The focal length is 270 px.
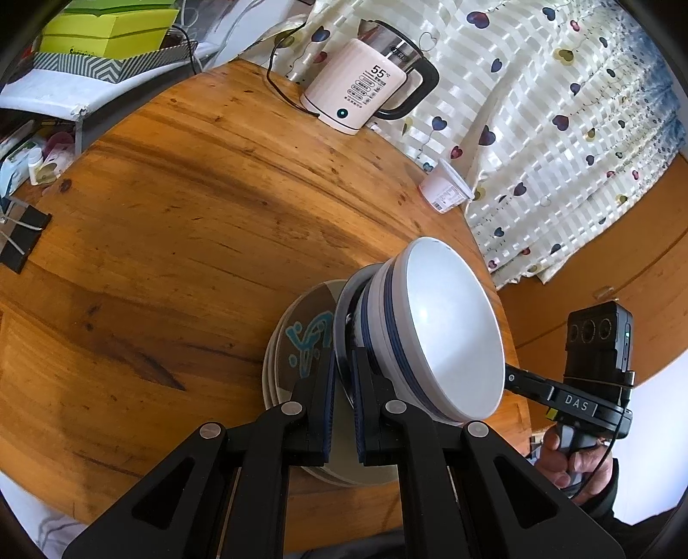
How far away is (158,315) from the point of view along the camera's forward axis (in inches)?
5.24

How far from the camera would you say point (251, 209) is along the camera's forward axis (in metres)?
0.220

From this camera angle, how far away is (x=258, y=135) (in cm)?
28.2

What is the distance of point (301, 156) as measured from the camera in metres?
0.314

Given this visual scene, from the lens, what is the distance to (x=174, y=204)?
171 millimetres

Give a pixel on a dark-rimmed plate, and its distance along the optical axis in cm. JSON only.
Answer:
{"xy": [344, 327], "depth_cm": 13.6}

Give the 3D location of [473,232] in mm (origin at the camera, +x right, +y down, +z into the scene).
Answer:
(558, -237, 1007)

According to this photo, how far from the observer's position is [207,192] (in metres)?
0.196

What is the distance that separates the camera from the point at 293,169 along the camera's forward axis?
0.944ft

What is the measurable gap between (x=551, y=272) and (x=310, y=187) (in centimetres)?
117.3

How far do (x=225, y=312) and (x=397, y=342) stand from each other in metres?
0.115

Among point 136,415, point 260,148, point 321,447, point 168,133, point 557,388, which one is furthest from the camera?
point 260,148

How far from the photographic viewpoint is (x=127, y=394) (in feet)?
0.327

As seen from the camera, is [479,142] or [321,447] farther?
[479,142]

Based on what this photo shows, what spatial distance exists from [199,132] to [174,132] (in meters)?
0.030

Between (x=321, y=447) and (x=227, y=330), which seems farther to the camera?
(x=227, y=330)

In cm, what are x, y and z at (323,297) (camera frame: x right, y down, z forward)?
(-1.2, 0.6, 17.8)

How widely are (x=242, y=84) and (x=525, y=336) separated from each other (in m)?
1.321
